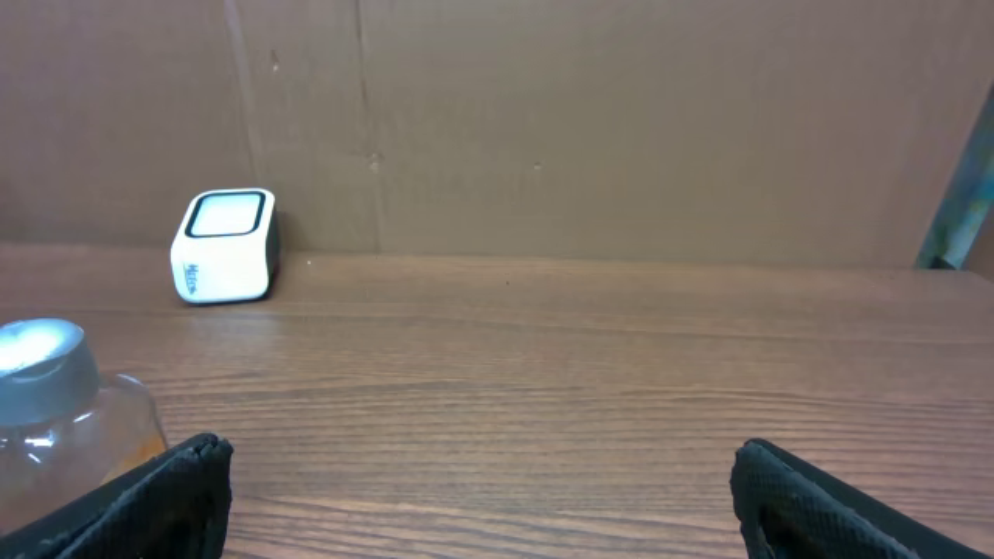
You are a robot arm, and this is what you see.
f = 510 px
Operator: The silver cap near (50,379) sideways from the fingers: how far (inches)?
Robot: left by 5.8 inches
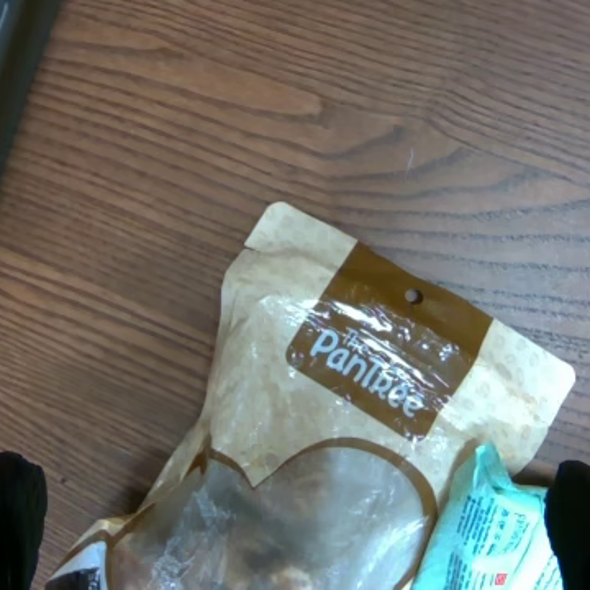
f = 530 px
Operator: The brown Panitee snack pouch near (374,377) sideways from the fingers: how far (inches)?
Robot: right by 1.4 inches
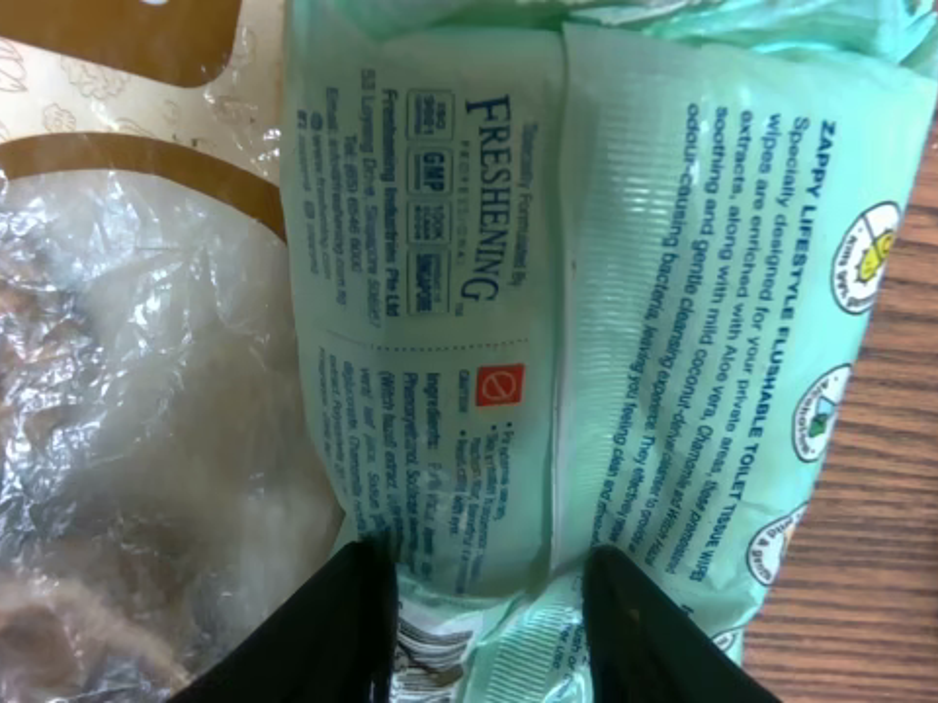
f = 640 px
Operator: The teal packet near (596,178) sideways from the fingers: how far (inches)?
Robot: right by 0.5 inches
